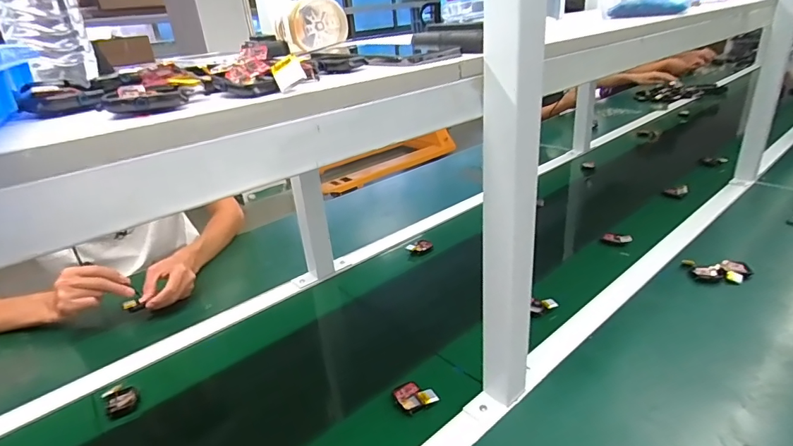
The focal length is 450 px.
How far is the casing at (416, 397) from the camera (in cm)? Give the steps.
Endpoints: (396, 404), (432, 389)
Physical size ~ 5.1 cm
Size in pixels = sqrt((432 - 396)**2 + (404 - 389)**2) = 39 px
Distance = focal length * physical size / size in pixels = 450 * 5.1 / 39 = 58.8 cm
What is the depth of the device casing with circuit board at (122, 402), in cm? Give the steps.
Endpoints: (101, 397), (139, 397)
Physical size ~ 5.4 cm
Size in pixels = 139 - 101 = 38 px
Distance = focal length * physical size / size in pixels = 450 * 5.4 / 38 = 63.9 cm
